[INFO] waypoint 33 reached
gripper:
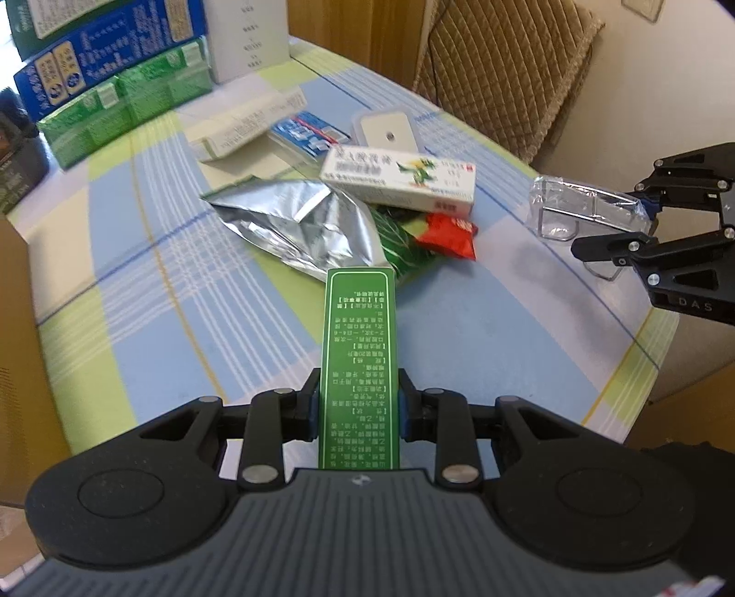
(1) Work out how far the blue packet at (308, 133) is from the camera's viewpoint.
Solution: The blue packet at (308, 133) sits about 31.5 centimetres away.
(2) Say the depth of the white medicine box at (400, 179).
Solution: Approximately 26.7 centimetres.
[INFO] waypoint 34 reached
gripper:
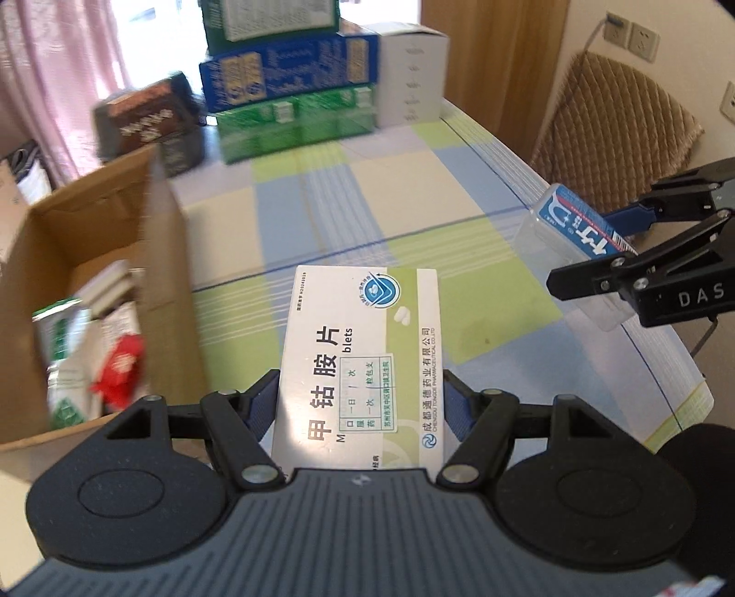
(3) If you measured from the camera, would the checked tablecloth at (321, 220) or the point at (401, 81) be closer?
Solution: That's the checked tablecloth at (321, 220).
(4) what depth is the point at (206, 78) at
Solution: 39.0 centimetres.
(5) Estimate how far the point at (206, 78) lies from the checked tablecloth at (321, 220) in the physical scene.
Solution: The distance is about 28.3 centimetres.
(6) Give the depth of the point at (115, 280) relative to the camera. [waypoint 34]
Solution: The point at (115, 280) sits about 26.1 centimetres away.
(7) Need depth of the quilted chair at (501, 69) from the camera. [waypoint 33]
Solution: It's roughly 69.3 centimetres from the lens.
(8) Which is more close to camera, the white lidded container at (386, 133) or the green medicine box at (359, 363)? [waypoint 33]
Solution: Pretty sure it's the green medicine box.
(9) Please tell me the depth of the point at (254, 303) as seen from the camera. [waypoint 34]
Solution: 35.7 centimetres or so.
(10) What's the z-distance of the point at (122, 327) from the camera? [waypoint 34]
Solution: Roughly 25.7 centimetres from the viewpoint.
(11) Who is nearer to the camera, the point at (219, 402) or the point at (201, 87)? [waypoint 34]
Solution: The point at (219, 402) is closer.
